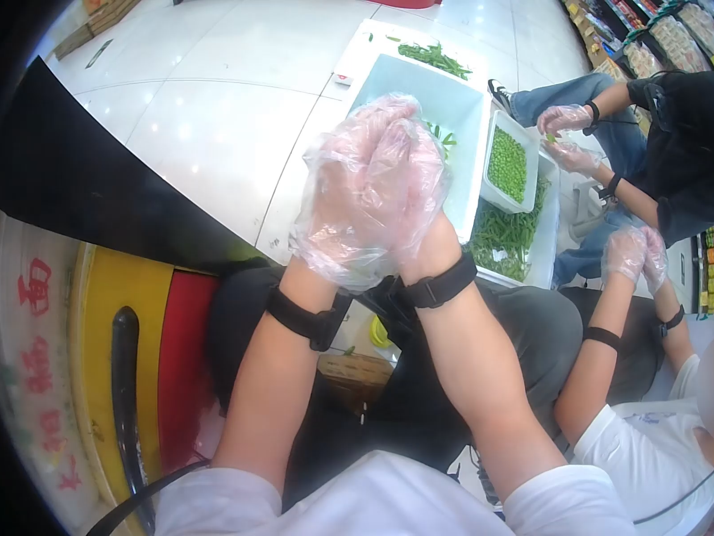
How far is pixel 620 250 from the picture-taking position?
0.979ft

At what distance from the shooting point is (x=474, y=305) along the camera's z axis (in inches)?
8.69

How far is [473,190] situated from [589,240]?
422 millimetres

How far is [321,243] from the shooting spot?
0.191 m

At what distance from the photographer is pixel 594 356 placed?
268 millimetres

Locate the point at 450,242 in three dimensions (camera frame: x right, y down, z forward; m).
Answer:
(0.076, -0.021, 0.212)

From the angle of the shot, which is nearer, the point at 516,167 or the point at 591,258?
the point at 591,258

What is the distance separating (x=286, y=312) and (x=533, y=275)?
2.710ft

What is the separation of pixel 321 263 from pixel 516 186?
74.6cm

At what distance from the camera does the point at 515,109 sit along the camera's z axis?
78.8 centimetres

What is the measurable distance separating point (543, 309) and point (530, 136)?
68.5 cm

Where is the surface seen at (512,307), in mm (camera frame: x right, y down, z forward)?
(228, 58, 354)

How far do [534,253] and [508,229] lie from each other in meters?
0.130

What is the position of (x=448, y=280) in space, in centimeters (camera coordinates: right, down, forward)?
(7.6, 1.0, 21.8)

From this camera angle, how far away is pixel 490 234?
801mm

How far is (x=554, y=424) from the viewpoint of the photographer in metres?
0.297

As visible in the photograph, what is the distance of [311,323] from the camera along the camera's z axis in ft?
0.727

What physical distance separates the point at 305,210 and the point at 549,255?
2.751 ft

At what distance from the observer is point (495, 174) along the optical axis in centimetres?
68.5
